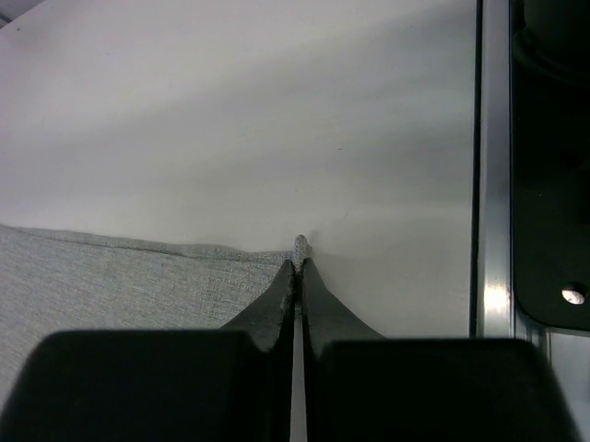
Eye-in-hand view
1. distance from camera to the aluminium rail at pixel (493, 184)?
5.0 inches
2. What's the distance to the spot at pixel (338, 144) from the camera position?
6.7 inches
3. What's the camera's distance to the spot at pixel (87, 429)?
1.2 inches
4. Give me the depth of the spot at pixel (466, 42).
6.0 inches
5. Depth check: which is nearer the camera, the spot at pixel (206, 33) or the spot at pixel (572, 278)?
The spot at pixel (572, 278)
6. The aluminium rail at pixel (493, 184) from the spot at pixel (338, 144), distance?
2.7 inches
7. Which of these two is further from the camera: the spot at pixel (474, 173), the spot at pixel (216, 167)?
The spot at pixel (216, 167)
